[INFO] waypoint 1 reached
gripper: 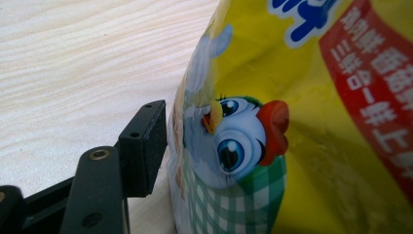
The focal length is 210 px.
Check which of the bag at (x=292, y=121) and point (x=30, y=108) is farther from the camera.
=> point (x=30, y=108)
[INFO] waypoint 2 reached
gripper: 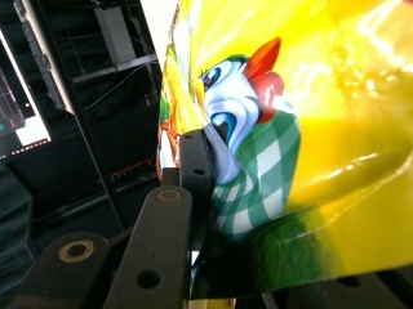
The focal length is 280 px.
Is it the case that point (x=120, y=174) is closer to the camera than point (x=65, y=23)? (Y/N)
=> N
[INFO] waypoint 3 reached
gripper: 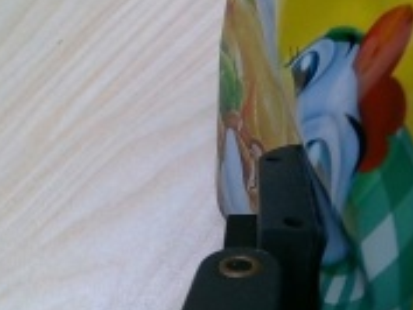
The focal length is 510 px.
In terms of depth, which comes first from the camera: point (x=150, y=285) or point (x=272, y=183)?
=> point (x=272, y=183)
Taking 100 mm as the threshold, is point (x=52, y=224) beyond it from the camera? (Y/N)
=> Y
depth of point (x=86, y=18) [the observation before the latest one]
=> 1725 mm
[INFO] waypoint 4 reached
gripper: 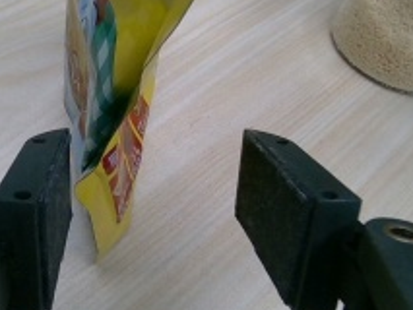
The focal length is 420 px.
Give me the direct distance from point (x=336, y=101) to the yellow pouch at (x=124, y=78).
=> 174 mm
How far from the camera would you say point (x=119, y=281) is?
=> 150 mm
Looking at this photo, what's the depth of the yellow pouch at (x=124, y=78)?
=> 88 mm
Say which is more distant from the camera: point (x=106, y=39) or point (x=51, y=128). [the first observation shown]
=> point (x=106, y=39)
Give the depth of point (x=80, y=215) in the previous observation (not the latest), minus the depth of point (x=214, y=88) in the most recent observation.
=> -44 mm
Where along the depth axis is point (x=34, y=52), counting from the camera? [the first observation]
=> 151 mm
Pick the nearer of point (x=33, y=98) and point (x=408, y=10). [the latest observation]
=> point (x=33, y=98)
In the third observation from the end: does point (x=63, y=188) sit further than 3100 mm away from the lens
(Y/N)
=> N
